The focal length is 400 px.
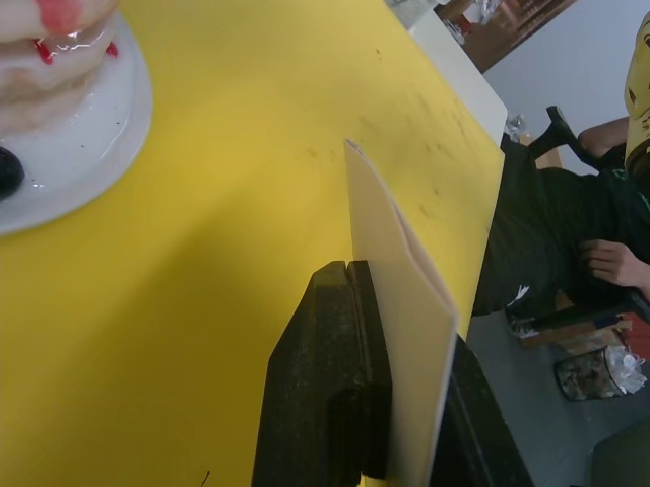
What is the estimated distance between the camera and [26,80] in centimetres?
9.4

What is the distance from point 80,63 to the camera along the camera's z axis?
0.105 metres

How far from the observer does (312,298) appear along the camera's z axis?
72 mm

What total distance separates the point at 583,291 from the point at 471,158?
758 millimetres

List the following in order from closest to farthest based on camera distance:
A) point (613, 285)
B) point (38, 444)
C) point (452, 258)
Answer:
point (38, 444), point (452, 258), point (613, 285)

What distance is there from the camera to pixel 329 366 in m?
0.060

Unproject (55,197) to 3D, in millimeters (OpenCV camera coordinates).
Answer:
(-72, -11, 107)

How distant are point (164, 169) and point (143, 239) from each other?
0.031 m

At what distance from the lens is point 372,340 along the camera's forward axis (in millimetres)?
64

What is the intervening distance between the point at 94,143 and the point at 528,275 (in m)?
0.912

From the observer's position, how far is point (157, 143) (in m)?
0.150

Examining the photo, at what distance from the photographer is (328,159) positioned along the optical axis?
218mm

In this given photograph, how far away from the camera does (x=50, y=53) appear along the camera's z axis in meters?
0.093

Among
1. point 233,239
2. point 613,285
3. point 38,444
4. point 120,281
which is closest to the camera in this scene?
point 38,444

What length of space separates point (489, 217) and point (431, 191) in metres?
0.073

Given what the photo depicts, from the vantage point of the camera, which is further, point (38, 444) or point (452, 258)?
point (452, 258)

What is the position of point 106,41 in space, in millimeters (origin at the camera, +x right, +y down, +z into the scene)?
(-62, -56, 113)

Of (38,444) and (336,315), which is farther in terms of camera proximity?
(38,444)

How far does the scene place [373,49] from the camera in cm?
32.7

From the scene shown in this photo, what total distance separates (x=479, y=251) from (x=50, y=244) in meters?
0.256

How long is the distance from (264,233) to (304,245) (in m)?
0.021

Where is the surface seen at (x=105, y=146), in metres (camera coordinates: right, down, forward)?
(-0.067, -0.028, 0.123)

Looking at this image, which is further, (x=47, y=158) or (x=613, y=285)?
(x=613, y=285)
